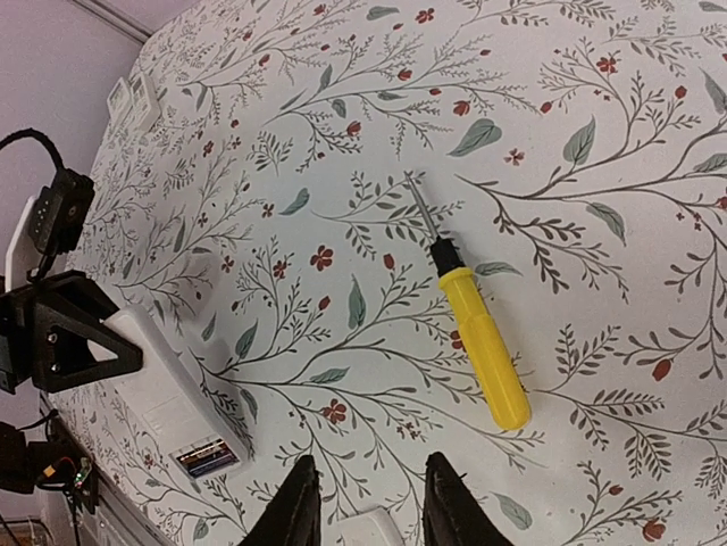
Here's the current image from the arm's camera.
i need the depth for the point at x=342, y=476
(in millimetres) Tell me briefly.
The point at x=342, y=476 lies at roughly 207 millimetres from the camera.
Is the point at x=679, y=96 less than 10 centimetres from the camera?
Nope.
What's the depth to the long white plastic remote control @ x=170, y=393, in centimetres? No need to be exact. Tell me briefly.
The camera is separated from the long white plastic remote control @ x=170, y=393 by 22 centimetres.
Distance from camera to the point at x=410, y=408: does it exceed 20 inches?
Nope.
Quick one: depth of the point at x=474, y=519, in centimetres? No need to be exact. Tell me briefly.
The camera sees the point at x=474, y=519 at a depth of 6 centimetres.
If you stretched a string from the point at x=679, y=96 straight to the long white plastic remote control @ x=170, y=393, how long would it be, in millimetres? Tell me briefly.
The point at x=679, y=96 and the long white plastic remote control @ x=170, y=393 are 352 millimetres apart.
